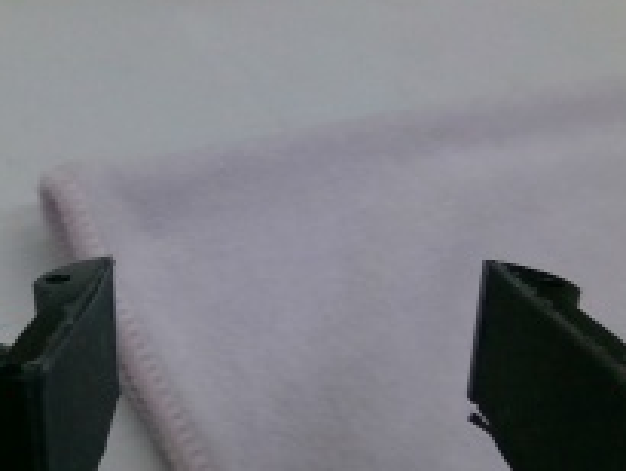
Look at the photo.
Prompt: Find the distance between the hem @ (151,399) and the camera. (in cm)
Response: approximately 13.5 cm

Prompt: Find the distance between the surface at (172,151) and the camera. (in cm)
Response: approximately 20.2 cm

Prompt: Find the distance between the surface at (416,457) and the camera. (in cm)
Response: approximately 15.2 cm

